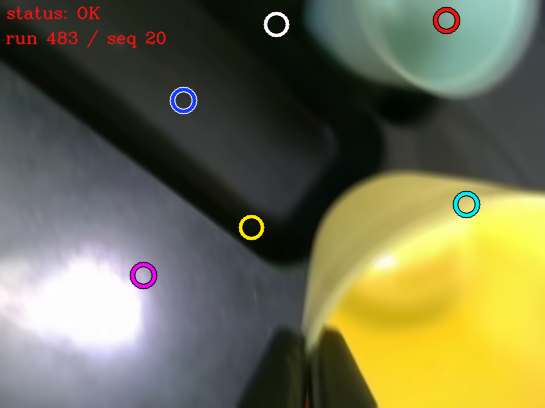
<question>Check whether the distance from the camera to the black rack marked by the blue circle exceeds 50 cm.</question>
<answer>No.</answer>
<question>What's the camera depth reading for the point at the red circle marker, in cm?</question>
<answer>~23.2 cm.</answer>
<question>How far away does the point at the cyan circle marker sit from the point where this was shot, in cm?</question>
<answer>~8.6 cm.</answer>
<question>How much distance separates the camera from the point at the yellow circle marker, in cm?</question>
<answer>~27.6 cm.</answer>
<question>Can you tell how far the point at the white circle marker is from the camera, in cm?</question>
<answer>~25.8 cm.</answer>
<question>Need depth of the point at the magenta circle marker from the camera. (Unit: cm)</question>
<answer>~26.1 cm.</answer>
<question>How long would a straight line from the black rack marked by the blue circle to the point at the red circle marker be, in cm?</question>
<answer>~13.0 cm.</answer>
